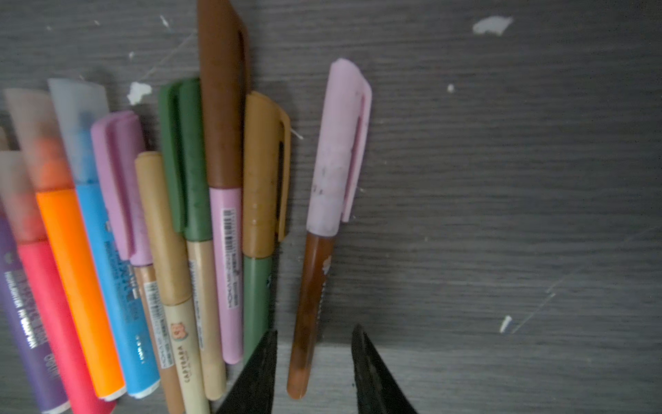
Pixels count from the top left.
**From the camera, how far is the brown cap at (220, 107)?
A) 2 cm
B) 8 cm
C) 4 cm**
B

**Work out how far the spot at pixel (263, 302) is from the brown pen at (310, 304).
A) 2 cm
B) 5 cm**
A

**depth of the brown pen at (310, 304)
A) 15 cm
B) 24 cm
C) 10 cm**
C

